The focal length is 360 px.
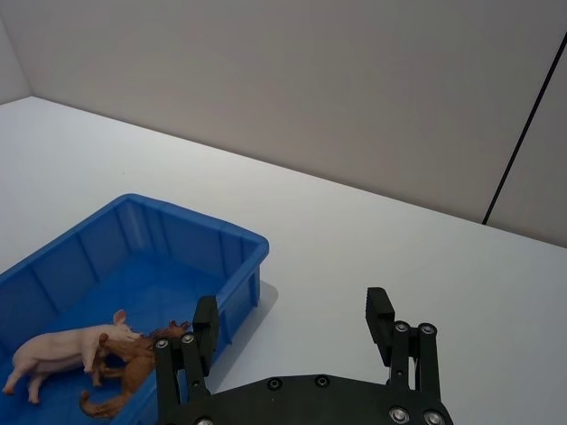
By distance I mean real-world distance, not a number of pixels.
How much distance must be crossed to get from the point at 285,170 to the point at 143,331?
321mm

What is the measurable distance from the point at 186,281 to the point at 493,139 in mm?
373

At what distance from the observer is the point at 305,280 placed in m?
0.378

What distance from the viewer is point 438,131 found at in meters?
0.425

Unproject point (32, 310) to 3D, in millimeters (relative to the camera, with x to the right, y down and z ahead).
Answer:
(-219, 86, 308)

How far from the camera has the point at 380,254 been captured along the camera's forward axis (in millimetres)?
408

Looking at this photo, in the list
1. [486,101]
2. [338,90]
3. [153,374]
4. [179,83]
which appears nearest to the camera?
[153,374]

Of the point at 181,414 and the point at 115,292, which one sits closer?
the point at 181,414

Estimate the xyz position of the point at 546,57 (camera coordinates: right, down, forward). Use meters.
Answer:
(0.252, -0.149, 0.339)

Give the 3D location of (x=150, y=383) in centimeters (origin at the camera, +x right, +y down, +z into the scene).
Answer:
(-8.2, 10.5, 21.7)

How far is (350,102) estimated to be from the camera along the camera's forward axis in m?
0.461

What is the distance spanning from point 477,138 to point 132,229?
40.3 centimetres

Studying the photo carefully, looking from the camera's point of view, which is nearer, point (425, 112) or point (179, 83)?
point (425, 112)

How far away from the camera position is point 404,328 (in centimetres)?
15.0

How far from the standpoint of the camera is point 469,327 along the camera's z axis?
33.1 cm

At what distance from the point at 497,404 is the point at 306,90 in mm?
403

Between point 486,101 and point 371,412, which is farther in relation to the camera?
point 486,101

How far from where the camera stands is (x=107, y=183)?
1.729ft

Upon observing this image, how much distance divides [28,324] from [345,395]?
31.4 cm

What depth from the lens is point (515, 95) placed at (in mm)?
367

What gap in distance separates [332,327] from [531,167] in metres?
0.286

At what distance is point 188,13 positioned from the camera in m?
0.512

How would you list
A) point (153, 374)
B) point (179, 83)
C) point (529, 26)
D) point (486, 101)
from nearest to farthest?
1. point (153, 374)
2. point (529, 26)
3. point (486, 101)
4. point (179, 83)
